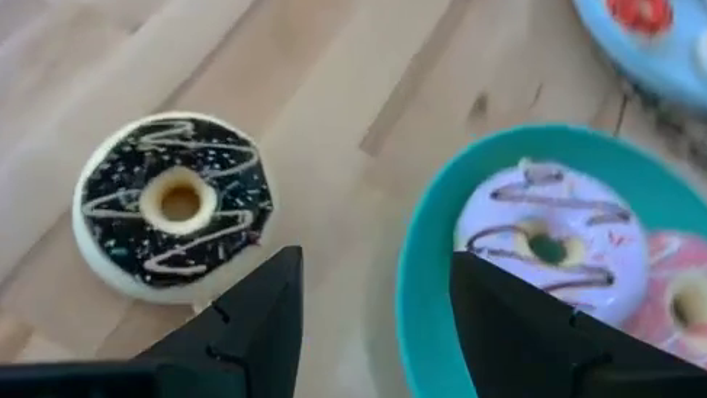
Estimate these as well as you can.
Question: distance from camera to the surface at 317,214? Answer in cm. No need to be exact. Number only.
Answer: 24

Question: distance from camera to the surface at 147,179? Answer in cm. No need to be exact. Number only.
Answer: 20

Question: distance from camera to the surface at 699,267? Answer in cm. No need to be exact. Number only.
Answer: 24

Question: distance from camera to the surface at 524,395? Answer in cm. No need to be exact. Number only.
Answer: 8

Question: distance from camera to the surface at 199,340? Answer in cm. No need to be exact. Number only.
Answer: 6

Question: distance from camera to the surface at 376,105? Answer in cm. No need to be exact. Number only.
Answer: 27

